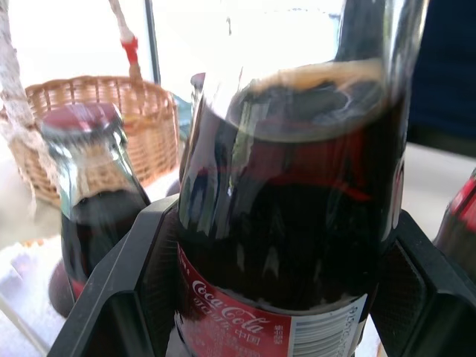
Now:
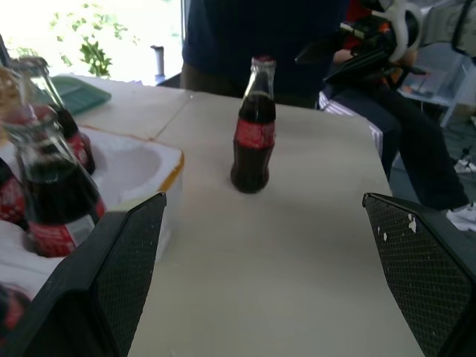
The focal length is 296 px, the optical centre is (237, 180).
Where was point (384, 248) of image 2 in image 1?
on the gripper
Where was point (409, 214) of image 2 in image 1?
on the gripper
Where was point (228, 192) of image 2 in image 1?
hidden
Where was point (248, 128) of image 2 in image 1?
out of view
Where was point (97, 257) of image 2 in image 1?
on the gripper
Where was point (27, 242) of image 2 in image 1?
out of view
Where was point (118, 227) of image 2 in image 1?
on the gripper
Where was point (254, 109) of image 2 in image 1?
out of view
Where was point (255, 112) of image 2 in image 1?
out of view
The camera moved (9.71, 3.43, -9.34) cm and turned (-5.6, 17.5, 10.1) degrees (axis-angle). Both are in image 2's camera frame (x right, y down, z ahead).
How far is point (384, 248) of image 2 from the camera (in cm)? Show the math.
Match in image 1: it moves with the camera, so can't triangulate
Depth ≈ 9.0 cm
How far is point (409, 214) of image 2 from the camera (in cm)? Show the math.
Match in image 1: it moves with the camera, so can't triangulate
Depth ≈ 7.7 cm
